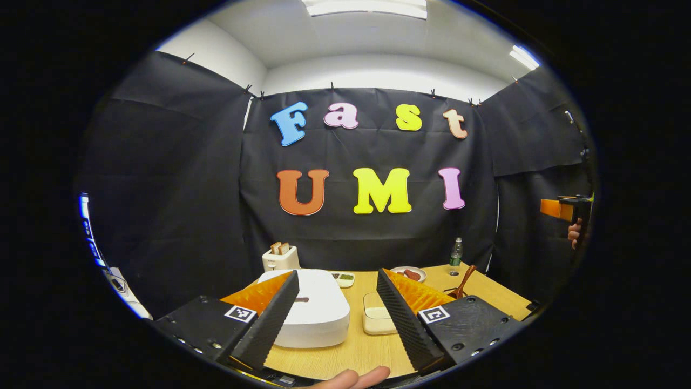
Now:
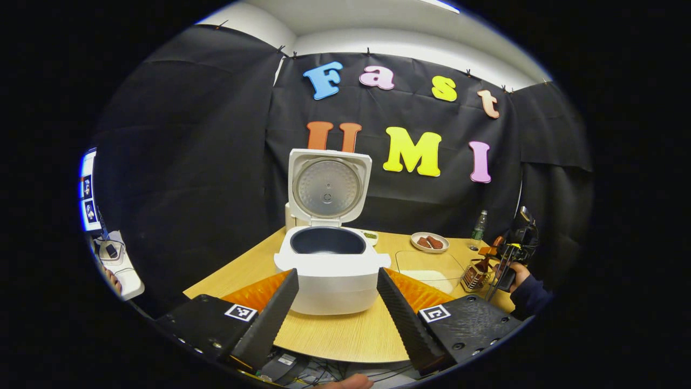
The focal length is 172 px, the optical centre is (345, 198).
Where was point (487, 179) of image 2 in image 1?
[460, 204]
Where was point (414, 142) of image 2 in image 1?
[382, 181]
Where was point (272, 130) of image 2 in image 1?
[244, 181]
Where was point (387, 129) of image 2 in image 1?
[355, 172]
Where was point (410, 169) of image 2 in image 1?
[381, 209]
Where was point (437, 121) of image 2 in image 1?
[404, 154]
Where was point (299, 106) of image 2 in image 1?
[268, 154]
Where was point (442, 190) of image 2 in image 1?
[416, 224]
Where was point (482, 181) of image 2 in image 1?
[456, 207]
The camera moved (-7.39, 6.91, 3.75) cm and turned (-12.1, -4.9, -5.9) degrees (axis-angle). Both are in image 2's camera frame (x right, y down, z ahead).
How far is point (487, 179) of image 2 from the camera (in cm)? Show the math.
Same point in image 1: (460, 204)
Lens distortion: too large to triangulate
Depth ≈ 78.6 cm
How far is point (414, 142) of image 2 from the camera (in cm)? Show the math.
Same point in image 1: (382, 181)
Lens distortion: too large to triangulate
Depth ≈ 82.7 cm
